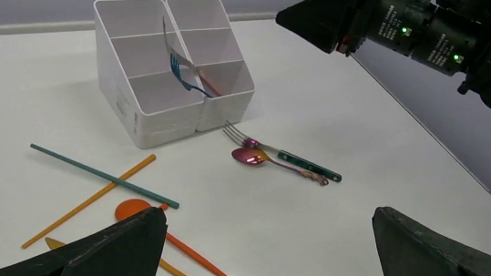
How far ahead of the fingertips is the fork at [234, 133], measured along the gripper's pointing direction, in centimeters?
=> 33.3
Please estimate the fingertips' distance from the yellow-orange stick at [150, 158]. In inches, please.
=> 14.9
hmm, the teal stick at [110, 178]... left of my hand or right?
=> left
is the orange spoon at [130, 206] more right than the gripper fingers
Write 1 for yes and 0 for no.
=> 0
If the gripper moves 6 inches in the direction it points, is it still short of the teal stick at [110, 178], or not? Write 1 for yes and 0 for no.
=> 1
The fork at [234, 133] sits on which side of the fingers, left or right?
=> left
